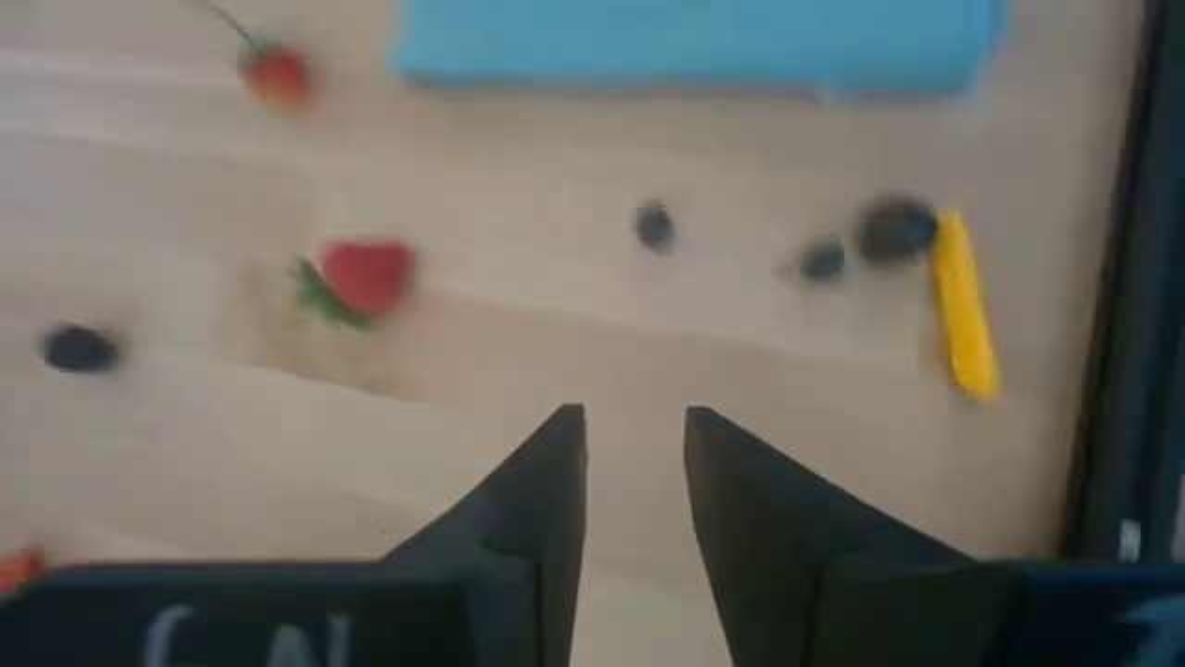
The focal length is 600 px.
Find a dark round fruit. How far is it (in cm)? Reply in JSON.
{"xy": [80, 351], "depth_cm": 28.4}
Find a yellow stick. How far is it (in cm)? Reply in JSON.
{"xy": [956, 275], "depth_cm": 21.5}
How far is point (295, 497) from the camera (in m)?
0.276
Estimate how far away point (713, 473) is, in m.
0.088
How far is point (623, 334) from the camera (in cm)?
24.4
